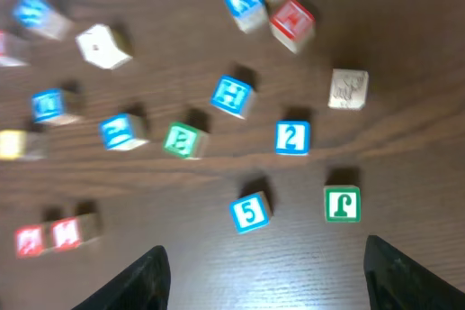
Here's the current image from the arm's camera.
From the image, the width of the green cube seen at column 343, row 204 is estimated at 3.0 cm.
In camera coordinates, the green cube seen at column 343, row 204 has a depth of 25.6 cm.
The camera sees the blue-lettered block seen at column 232, row 99 at a depth of 27.6 cm.
